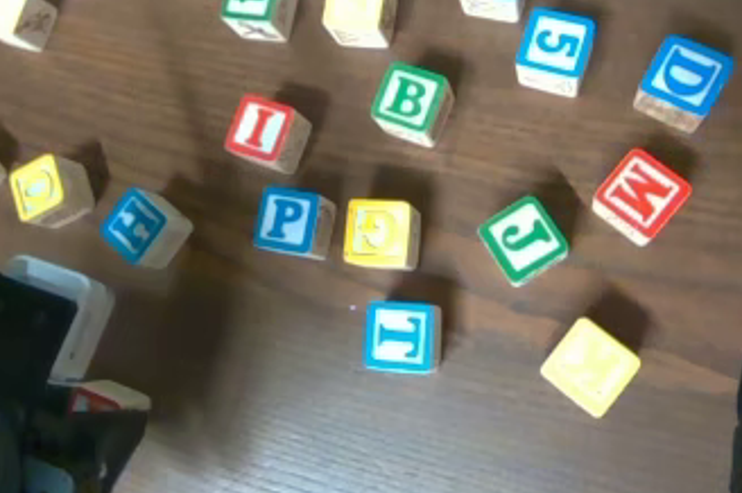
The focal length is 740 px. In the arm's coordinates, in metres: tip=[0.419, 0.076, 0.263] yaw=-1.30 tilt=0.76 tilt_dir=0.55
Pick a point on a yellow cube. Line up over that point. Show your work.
Yellow cube: pixel (591, 365)
Going straight down, the gripper lands at: (492, 386)
Gap right in the picture ≈ 0.044 m
Gap up in the picture ≈ 0.009 m
Picture right, in the arm's axes = (cos(yaw), sin(yaw)) = (cos(-1.30), sin(-1.30)) = (0.267, -0.964)
Picture up, in the arm's axes = (-sin(yaw), cos(yaw)) = (0.964, 0.267)
Move = gap right × picture right + gap up × picture up = 0.044 × (0.267, -0.964) + 0.009 × (0.964, 0.267) = (0.020, -0.040) m
Goal = tip + move = (0.419, 0.076) + (0.020, -0.040) = (0.439, 0.036) m
Length of the move = √(0.020² + (-0.040)²) = 0.045 m
Lined up before the move (within 0.02 m)? 0.045 ≥ 0.02, so no
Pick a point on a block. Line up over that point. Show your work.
Block: pixel (643, 195)
Going straight down, the gripper lands at: (492, 386)
Gap right in the picture ≈ 0.071 m
Gap up in the picture ≈ 0.079 m
Picture right, in the arm's axes = (cos(yaw), sin(yaw)) = (cos(-1.30), sin(-1.30)) = (0.267, -0.964)
Picture up, in the arm's axes = (-sin(yaw), cos(yaw)) = (0.964, 0.267)
Move = gap right × picture right + gap up × picture up = 0.071 × (0.267, -0.964) + 0.079 × (0.964, 0.267) = (0.095, -0.047) m
Goal = tip + move = (0.419, 0.076) + (0.095, -0.047) = (0.514, 0.029) m
Length of the move = √(0.095² + (-0.047)²) = 0.106 m
Lined up before the move (within 0.02 m)? 0.106 ≥ 0.02, so no
